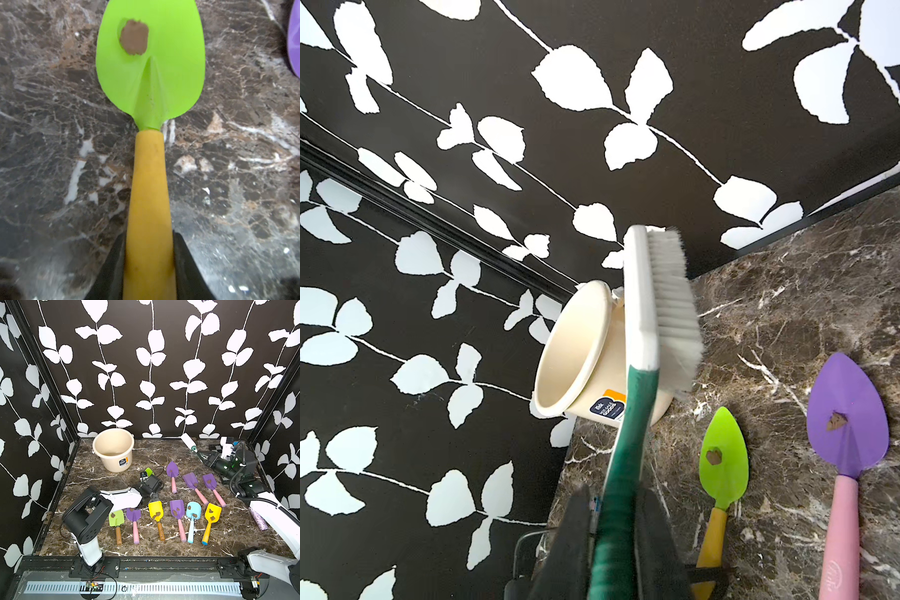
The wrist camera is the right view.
- How far is the brush seen at 641,321 from the end of the gripper fingers?
- Around 5.6cm, I'd say.
